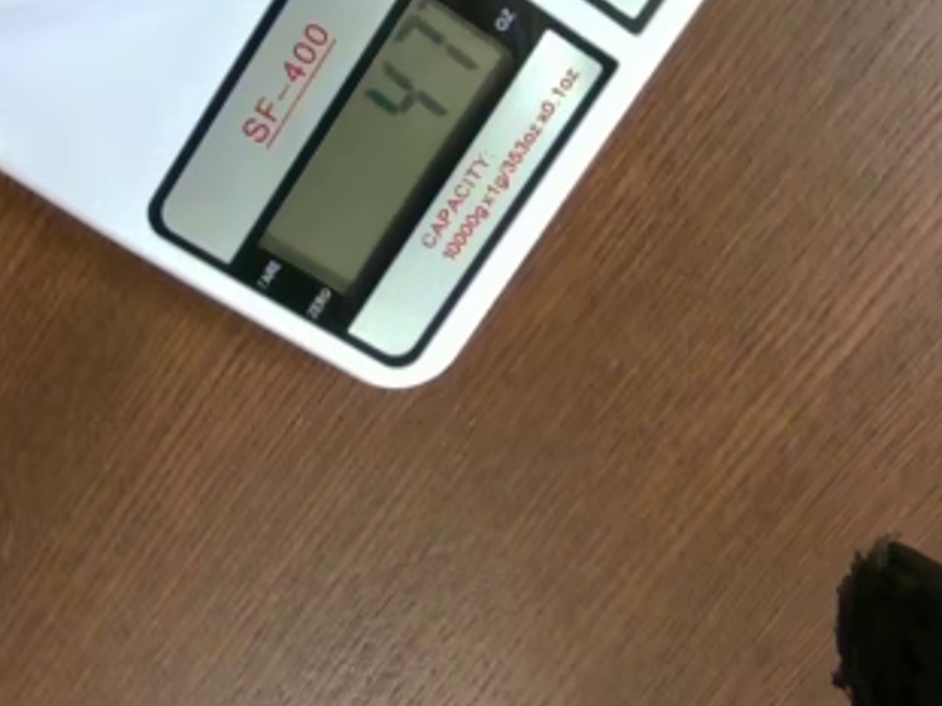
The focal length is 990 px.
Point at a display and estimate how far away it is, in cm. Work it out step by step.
Position in the image: (440, 62)
Edge pixels: (301, 269), (466, 22)
Apparent size = √((466 − 301)² + (269 − 22)²) = 297 px
True size ≈ 5.2 cm
Distance from the camera = focal length × true size ÷ apparent size = 990 × 5.2 ÷ 297 = 17.3 cm
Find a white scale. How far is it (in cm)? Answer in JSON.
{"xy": [307, 22], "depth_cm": 16.5}
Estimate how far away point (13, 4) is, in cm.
16.0
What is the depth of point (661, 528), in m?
0.207
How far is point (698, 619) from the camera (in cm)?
21.2
